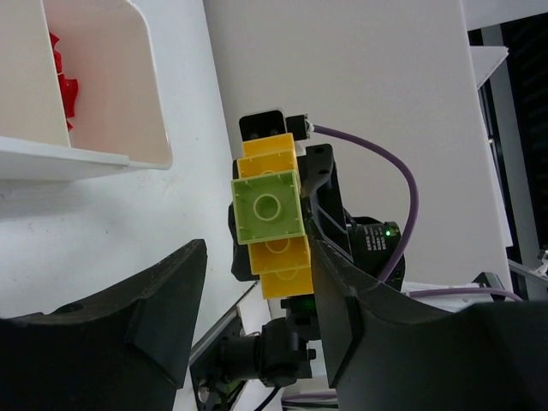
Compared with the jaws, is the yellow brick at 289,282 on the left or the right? right
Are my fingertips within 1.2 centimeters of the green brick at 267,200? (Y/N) N
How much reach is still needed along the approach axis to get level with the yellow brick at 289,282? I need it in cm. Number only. 0.8
